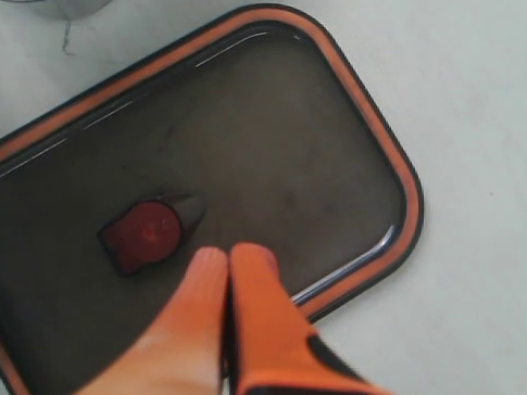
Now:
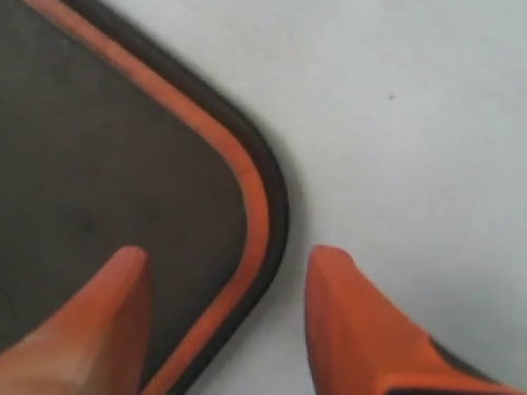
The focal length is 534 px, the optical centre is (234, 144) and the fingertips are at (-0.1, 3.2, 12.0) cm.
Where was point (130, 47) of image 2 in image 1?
[375, 109]
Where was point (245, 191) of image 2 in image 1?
[409, 208]
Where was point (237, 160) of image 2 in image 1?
[410, 190]
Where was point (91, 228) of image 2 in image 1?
[292, 202]
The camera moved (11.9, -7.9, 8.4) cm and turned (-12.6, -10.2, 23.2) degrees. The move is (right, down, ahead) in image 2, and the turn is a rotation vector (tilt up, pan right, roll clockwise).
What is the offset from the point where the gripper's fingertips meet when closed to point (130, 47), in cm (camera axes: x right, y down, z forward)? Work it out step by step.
Same point in image 1: (375, 109)
Lens distortion: small
Without the rotation = (375, 109) rotated by (12.6, 10.2, -23.2) degrees = (437, -97)
Shift in x = 437 - 130 = 307 px
Pixels from centre = 437 - 234 = 203 px
Depth = (focal length * move right - pixels from centre * move ahead) / shift = (534 * 11.9 - 203 * 8.4) / 307 = (6354.6 - 1705.2) / 307 = 4649.4 / 307 = 15.1 cm
Right of the camera = (x - centre x) * depth / focal length = (130 - 234) * 15.1 / 534 = -2.9 cm
Down from the camera = (y - centre y) * depth / focal length = (47 - 144) * 15.1 / 534 = -2.7 cm
From the fingertips = (right, down, depth) - fingertips = (-2.9, -2.7, 15.1) - (-0.1, 3.2, 12.0) = (-2.8, -5.9, 3.1) cm
Would the fingertips close on that exact spot? no
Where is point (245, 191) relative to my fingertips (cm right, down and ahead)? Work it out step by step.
Same point in image 1: (409, 208)
Lens distortion: small
Without the rotation = (409, 208) rotated by (12.6, 10.2, -23.2) degrees = (511, -8)
Shift in x = 511 - 245 = 266 px
Pixels from centre = 511 - 234 = 277 px
Depth = (focal length * move right - pixels from centre * move ahead) / shift = (534 * 11.9 - 277 * 8.4) / 266 = (6354.6 - 2326.8) / 266 = 4027.8 / 266 = 15.1 cm
Right of the camera = (x - centre x) * depth / focal length = (245 - 234) * 15.1 / 534 = 0.3 cm
Down from the camera = (y - centre y) * depth / focal length = (191 - 144) * 15.1 / 534 = 1.3 cm
From the fingertips = (right, down, depth) - fingertips = (0.3, 1.3, 15.1) - (-0.1, 3.2, 12.0) = (0.4, -1.9, 3.1) cm
Would the fingertips close on that exact spot? no
